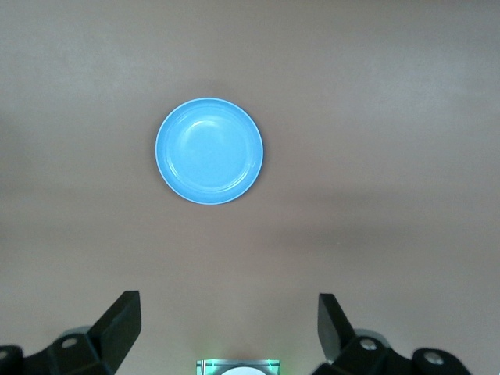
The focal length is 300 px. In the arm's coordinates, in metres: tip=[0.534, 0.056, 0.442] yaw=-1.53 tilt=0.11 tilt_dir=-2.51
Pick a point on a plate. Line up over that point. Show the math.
Plate: pixel (208, 141)
Going straight down, the gripper lands at: (230, 173)
Error right in the image ≈ -0.038 m
Error up in the image ≈ 0.064 m
Image right, in the arm's axes = (cos(yaw), sin(yaw)) = (cos(-1.53), sin(-1.53)) = (0.041, -0.999)
Image up, in the arm's axes = (-sin(yaw), cos(yaw)) = (0.999, 0.041)
Move = error right * image right + error up * image up = -0.038 * (0.041, -0.999) + 0.064 * (0.999, 0.041) = (0.062, 0.041) m
New position = tip + move = (0.534, 0.056) + (0.062, 0.041) = (0.596, 0.097) m
Distance to move = sqrt(0.062^2 + 0.041^2) = 0.074 m
Lined up before the move (within 0.02 m)? 0.074 >= 0.02, so no
